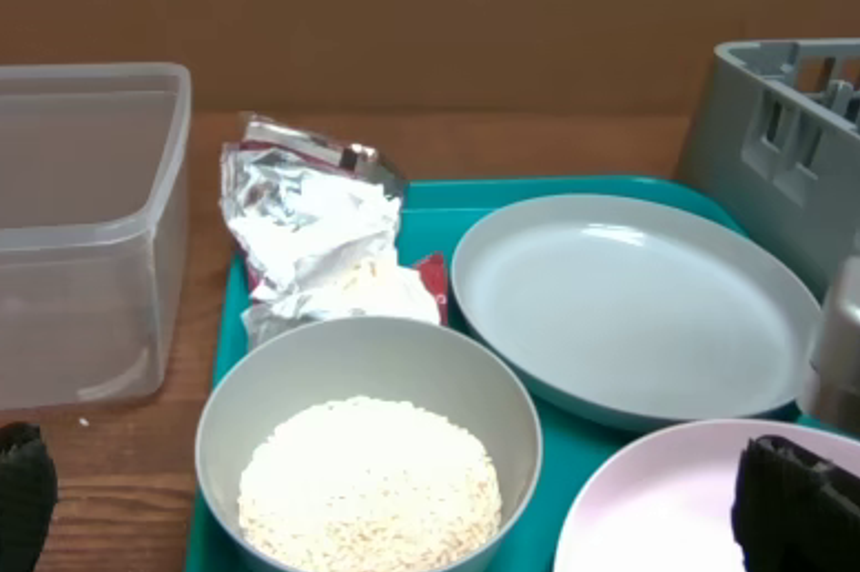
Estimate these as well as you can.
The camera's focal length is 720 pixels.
<question>As the camera sees it, are both 'the gripper isn't right of the foil wrapper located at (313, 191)' and 'the foil wrapper isn't left of the gripper' true?</question>
<answer>No.</answer>
<question>If the arm jogs its gripper a bit to the left in the camera image, does that move it toward or away from the foil wrapper?</question>
<answer>Toward.</answer>
